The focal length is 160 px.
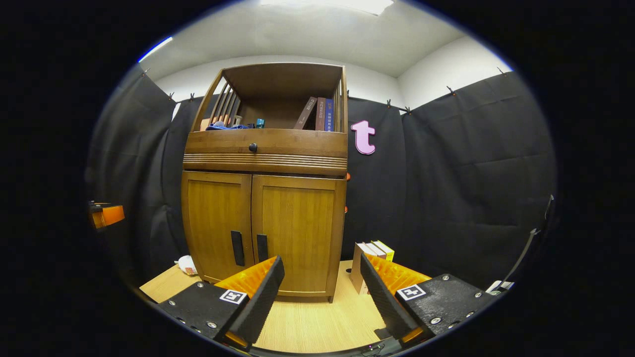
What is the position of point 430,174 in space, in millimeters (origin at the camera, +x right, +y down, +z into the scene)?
(814, -63, 951)

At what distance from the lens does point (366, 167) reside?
1123 millimetres

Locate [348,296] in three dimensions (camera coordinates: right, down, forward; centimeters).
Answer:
(13.9, 63.0, 57.0)

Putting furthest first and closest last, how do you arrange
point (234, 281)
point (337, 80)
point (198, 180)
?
point (337, 80)
point (198, 180)
point (234, 281)

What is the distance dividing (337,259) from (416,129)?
128.8cm

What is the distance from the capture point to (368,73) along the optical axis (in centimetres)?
188.2

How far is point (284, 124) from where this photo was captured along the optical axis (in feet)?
2.912

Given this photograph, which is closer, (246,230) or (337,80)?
(246,230)

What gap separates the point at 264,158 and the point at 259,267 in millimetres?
395

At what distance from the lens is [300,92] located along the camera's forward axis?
2.545 feet

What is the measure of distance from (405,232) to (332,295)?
2.955ft

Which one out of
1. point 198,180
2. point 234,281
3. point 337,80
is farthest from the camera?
point 337,80

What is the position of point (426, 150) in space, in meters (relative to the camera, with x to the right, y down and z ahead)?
(0.829, -0.275, 0.998)

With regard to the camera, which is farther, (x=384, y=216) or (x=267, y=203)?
(x=384, y=216)

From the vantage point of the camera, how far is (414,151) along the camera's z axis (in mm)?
1127

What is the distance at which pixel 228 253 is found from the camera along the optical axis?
1.458ft

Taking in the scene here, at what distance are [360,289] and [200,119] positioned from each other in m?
1.099

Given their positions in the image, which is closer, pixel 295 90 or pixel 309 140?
pixel 309 140

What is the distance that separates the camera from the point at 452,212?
0.721 m

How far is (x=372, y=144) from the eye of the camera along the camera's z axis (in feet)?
3.749

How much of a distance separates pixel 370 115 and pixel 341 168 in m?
0.966

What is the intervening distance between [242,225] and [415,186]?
120.4 cm

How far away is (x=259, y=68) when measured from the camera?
21.27 inches
